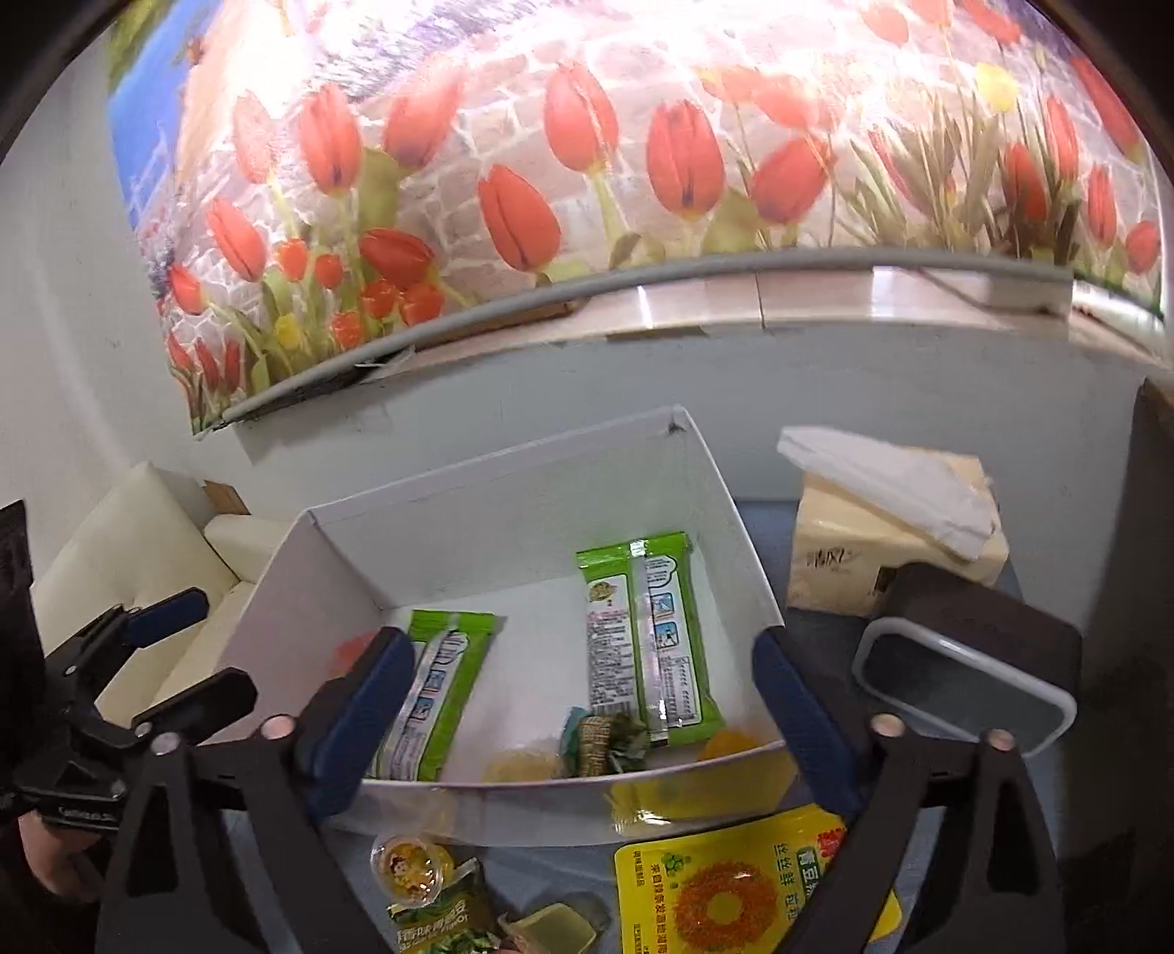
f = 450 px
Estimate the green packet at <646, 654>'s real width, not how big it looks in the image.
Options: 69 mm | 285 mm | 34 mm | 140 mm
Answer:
69 mm
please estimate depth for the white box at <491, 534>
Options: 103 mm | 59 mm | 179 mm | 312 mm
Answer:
312 mm
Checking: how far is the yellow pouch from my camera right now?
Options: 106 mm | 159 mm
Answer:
159 mm
